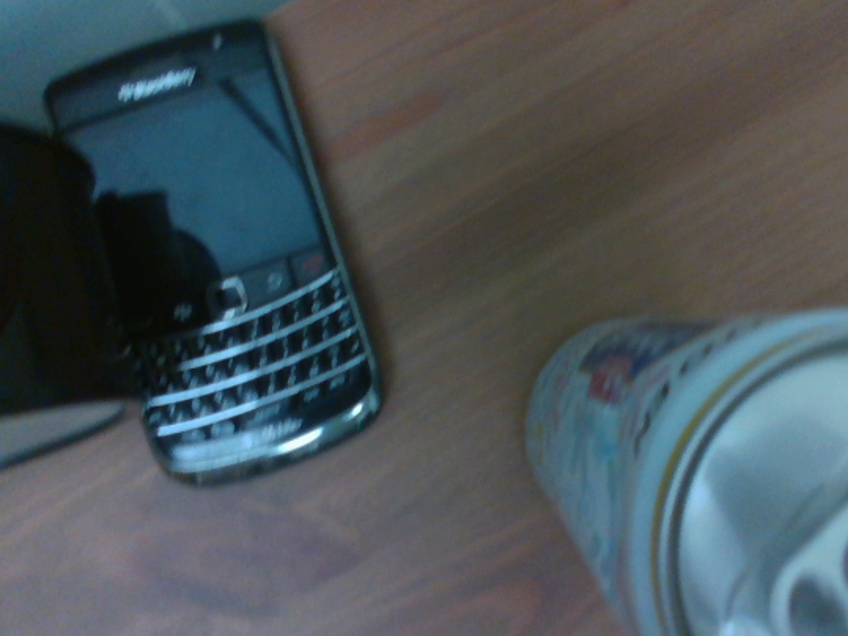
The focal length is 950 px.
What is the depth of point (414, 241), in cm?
30.0
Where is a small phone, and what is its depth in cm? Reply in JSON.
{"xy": [249, 342], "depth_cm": 28.5}
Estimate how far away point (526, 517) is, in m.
0.31
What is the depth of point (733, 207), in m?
0.31
